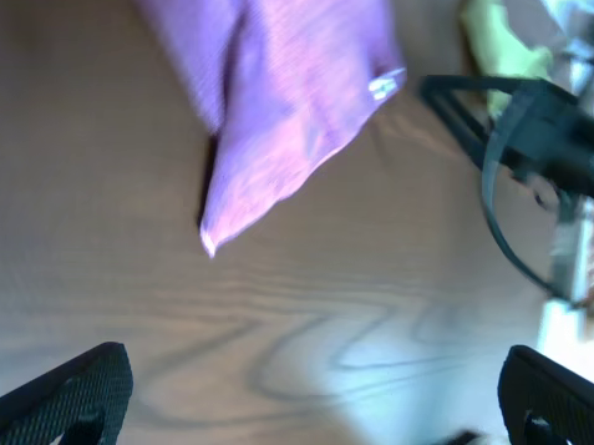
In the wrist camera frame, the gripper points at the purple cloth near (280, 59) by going up.
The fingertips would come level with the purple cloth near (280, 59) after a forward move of twenty-five centimetres.
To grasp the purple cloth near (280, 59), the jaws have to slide left.
